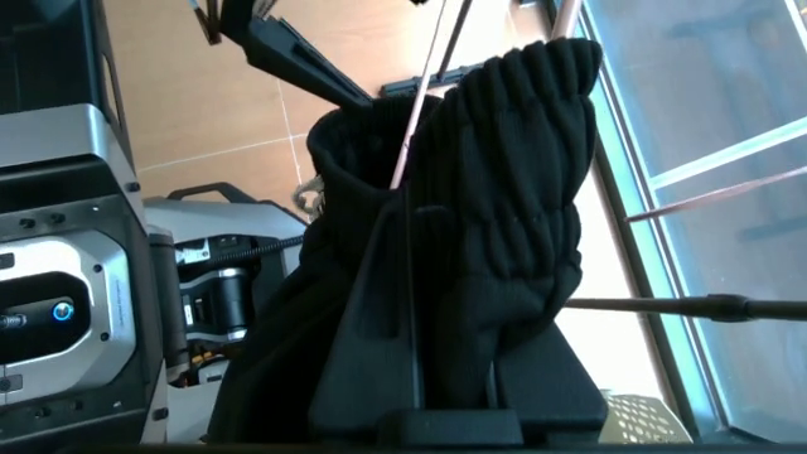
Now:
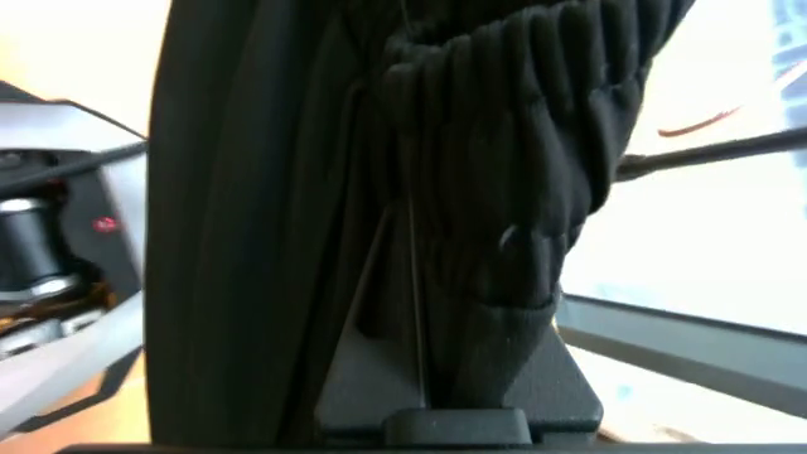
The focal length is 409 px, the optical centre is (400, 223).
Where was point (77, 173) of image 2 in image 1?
[268, 253]
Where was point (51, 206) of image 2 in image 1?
[249, 274]
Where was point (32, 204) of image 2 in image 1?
[237, 272]
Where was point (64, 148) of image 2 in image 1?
[262, 235]
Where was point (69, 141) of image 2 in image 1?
[266, 230]
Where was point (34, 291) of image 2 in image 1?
[229, 336]
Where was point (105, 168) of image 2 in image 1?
[285, 250]
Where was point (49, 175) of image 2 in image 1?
[251, 254]
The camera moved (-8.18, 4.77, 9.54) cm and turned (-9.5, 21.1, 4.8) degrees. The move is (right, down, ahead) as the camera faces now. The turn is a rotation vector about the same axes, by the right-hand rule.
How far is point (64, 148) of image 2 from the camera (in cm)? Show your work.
Match in image 1: (262, 235)
Lens distortion: small
Without the rotation = (262, 235) rotated by (9.5, -21.1, -4.8) degrees = (57, 183)
Parallax in y = 183 − 148 = 35 px
Pixels from centre = 183 − 223 = -40 px
Depth = (focal length × move down − pixels from centre × move ahead) / parallax = (409 × 4.77 − (-40) × 9.54) / 35 = (1950.93 − (-381.6)) / 35 = 2332.53 / 35 = 66.6 cm
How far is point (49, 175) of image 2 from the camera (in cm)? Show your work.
Match in image 1: (251, 254)
Lens distortion: small
Without the rotation = (251, 254) rotated by (9.5, -21.1, -4.8) degrees = (45, 207)
Parallax in y = 207 − 175 = 32 px
Pixels from centre = 207 − 223 = -16 px
Depth = (focal length × move down − pixels from centre × move ahead) / parallax = (409 × 4.77 − (-16) × 9.54) / 32 = (1950.93 − (-152.64)) / 32 = 2103.57 / 32 = 65.7 cm
